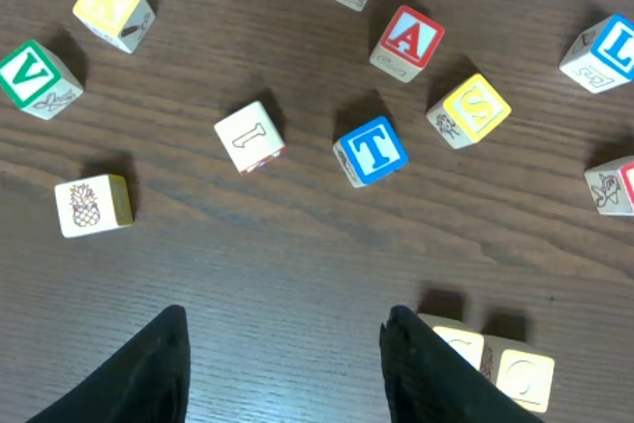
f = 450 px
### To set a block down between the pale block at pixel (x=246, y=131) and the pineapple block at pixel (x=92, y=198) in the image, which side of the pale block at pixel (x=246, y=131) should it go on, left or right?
left

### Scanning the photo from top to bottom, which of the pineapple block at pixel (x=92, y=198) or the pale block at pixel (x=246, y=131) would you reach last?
the pineapple block

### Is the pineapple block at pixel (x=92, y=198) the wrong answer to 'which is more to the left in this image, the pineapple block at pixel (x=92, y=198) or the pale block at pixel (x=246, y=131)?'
no

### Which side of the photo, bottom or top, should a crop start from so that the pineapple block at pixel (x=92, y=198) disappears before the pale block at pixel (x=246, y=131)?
bottom

